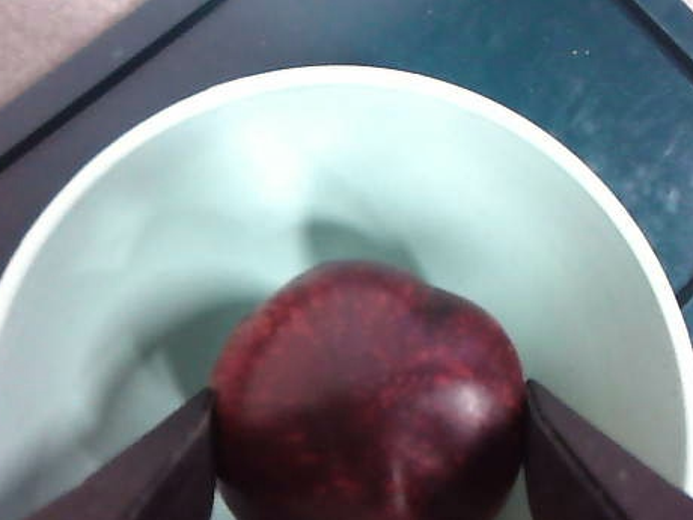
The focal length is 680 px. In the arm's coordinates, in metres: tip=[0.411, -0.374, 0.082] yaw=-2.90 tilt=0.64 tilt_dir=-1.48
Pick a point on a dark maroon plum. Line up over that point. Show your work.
Dark maroon plum: at (371, 468)
Going straight down, the gripper lands at: (378, 405)
Gap right in the picture ~ -0.003 m
Gap up in the picture ~ -0.009 m
Picture right, in the arm's axes = (cos(yaw), sin(yaw)) = (cos(-2.90), sin(-2.90)) = (-0.971, -0.239)
Picture up, in the arm's axes = (-sin(yaw), cos(yaw)) = (0.239, -0.971)
Move = gap right * picture right + gap up * picture up = -0.003 * (-0.971, -0.239) + (-0.009) * (0.239, -0.971) = (0.001, 0.009) m
Goal = tip + move = (0.411, -0.374) + (0.001, 0.009) = (0.412, -0.365) m
Distance to move = sqrt(0.001**2 + 0.009**2) = 0.009 m
Lined up to begin with (within 0.02 m)? 0.009 < 0.02, so yes
